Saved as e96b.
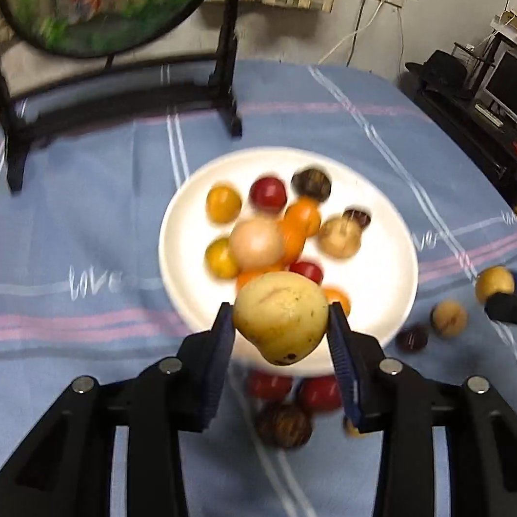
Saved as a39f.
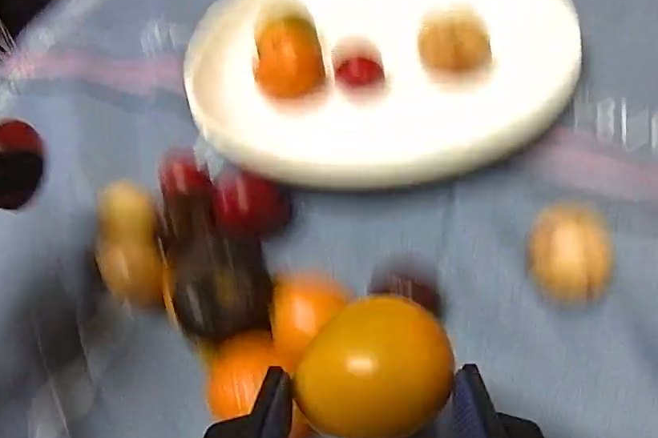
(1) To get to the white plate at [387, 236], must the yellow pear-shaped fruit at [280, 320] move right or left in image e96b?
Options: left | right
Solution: right
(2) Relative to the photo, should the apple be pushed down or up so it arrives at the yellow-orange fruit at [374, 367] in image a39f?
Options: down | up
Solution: down
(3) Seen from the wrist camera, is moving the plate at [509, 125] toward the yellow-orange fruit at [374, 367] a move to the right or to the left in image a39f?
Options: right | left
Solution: left
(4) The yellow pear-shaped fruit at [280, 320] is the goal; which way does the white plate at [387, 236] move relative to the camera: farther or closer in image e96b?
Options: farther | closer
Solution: closer
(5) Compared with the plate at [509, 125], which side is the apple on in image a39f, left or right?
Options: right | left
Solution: left
